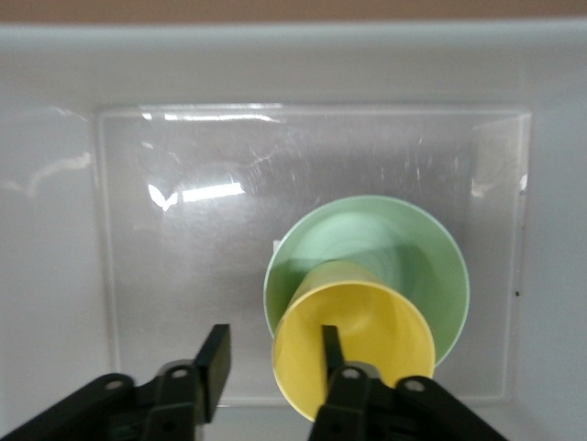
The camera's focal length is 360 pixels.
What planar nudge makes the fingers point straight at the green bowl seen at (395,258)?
8.0 centimetres right; 3.1 centimetres up.
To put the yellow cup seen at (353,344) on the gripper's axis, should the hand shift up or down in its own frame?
Down.
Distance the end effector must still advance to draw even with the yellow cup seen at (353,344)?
6.8 centimetres.
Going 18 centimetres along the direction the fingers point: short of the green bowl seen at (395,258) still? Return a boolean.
False
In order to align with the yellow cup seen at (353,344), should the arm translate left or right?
Right.
